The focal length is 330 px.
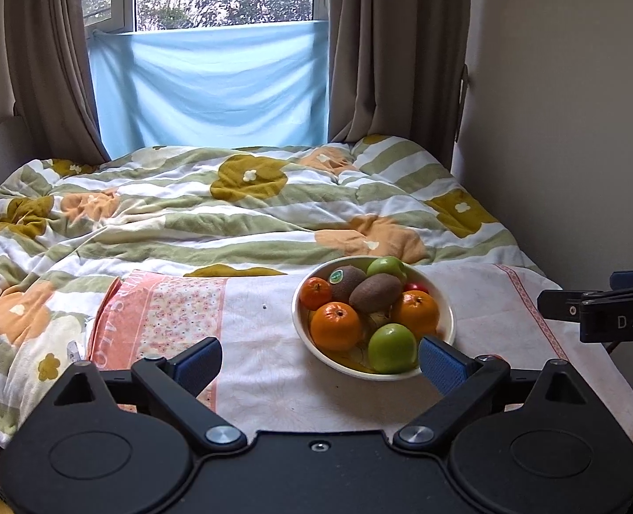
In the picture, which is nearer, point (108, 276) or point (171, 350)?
point (171, 350)

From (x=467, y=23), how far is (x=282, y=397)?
1.544 metres

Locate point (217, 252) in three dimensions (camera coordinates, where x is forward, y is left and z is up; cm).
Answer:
(79.7, 24.6, 1.3)

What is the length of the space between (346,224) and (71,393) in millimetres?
846

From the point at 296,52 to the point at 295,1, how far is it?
0.854 feet

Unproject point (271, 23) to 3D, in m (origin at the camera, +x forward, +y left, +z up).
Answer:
(1.184, 0.202, 1.044)

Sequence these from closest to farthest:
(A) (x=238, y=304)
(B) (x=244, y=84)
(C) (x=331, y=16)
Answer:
(A) (x=238, y=304)
(C) (x=331, y=16)
(B) (x=244, y=84)

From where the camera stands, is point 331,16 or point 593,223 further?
point 331,16

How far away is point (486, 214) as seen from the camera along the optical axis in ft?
2.994

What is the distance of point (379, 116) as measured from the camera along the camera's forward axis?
120.9cm

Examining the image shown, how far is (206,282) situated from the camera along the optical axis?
461mm

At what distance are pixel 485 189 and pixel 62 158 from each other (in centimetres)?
195.1

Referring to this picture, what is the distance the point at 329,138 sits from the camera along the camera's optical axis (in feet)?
4.665

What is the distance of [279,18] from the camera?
119.2 cm

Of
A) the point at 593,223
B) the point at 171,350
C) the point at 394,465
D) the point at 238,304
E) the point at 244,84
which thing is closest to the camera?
the point at 394,465

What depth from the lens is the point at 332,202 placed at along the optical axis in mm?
925

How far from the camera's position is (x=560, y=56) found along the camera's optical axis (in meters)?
0.677

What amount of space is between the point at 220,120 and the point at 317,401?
143.7 centimetres

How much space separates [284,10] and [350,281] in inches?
55.01

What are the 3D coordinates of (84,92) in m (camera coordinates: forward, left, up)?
(1.078, 1.058, 0.760)

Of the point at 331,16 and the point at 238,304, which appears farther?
the point at 331,16

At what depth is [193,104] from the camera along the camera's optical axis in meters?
1.354

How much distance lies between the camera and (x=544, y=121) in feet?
2.729
